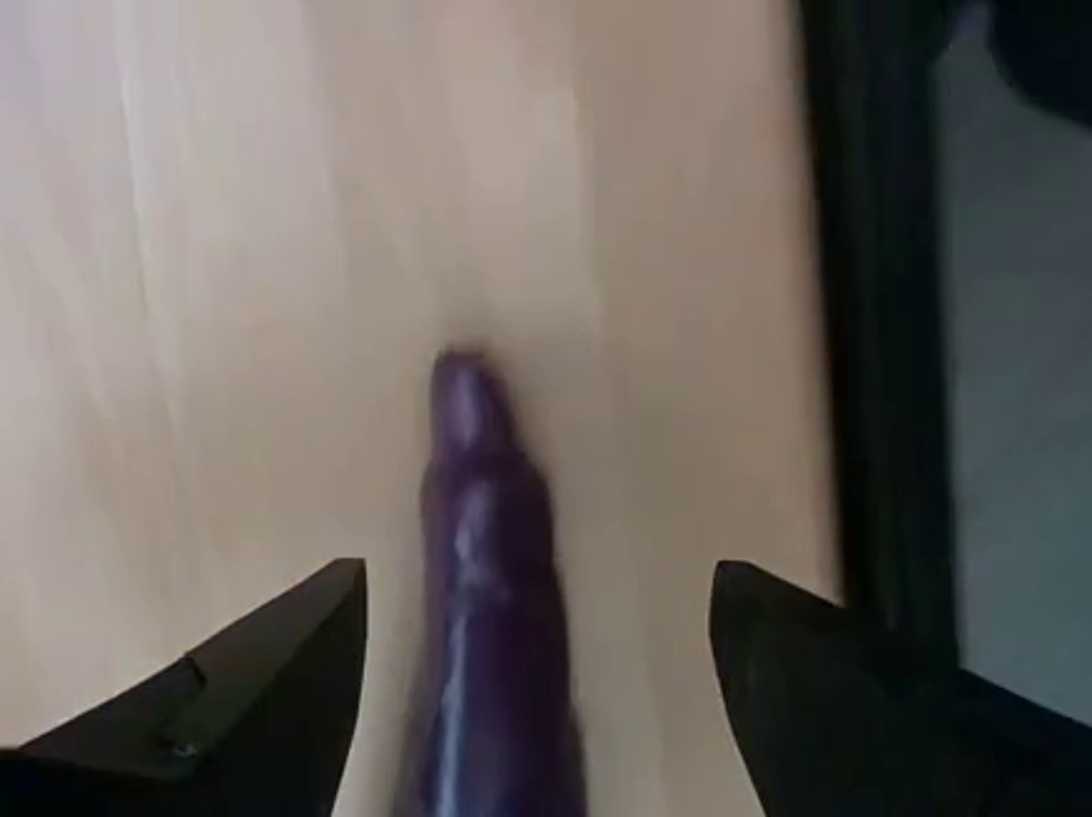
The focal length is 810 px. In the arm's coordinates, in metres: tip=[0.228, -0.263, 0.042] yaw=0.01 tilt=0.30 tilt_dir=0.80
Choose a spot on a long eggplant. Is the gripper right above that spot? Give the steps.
Long eggplant: at (489, 599)
Where the gripper would land: (438, 521)
Error right in the image ~ 0.009 m
Error up in the image ~ -0.015 m
Image right, in the arm's axes = (cos(yaw), sin(yaw)) = (cos(0.01), sin(0.01)) = (1.000, 0.010)
Image up, in the arm's axes = (-sin(yaw), cos(yaw)) = (-0.010, 1.000)
Move = error right * image right + error up * image up = 0.009 * (1.000, 0.010) + (-0.015) * (-0.010, 1.000) = (0.009, -0.015) m
Target = tip + move = (0.228, -0.263) + (0.009, -0.015) = (0.237, -0.278) m
Distance to move = sqrt(0.009**2 + (-0.015)**2) = 0.017 m
Lined up (within 0.02 m)? 0.017 < 0.02, so yes
